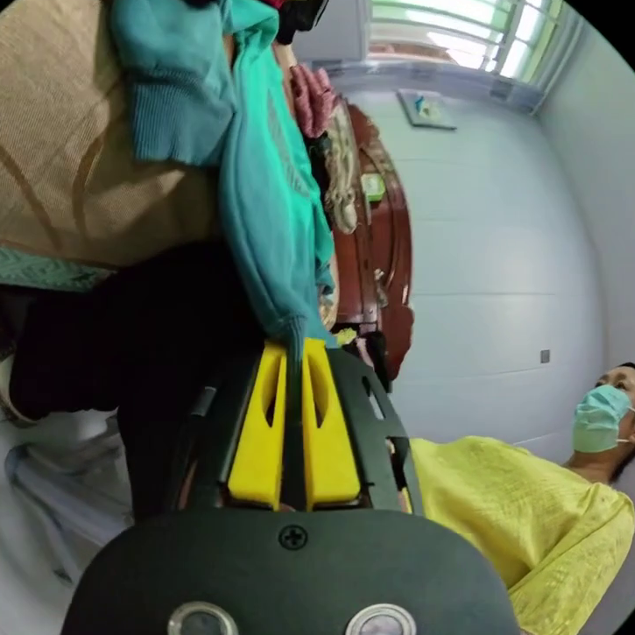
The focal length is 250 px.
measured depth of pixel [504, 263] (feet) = 5
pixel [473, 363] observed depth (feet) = 5
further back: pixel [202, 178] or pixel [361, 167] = pixel [361, 167]
